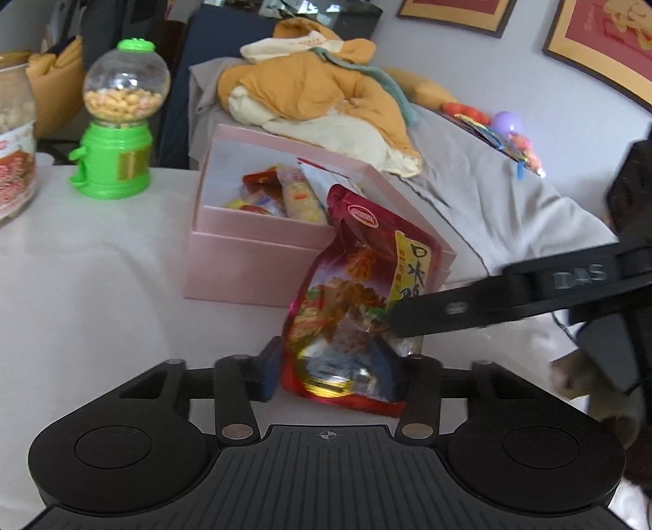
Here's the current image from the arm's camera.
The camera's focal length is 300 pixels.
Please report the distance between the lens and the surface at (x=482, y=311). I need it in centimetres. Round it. 11
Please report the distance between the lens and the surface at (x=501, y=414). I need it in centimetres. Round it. 6
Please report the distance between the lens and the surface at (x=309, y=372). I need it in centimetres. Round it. 13
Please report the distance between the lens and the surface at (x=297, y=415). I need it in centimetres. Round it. 14
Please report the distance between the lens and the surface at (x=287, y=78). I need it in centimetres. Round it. 80
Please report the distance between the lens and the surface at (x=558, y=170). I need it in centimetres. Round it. 79
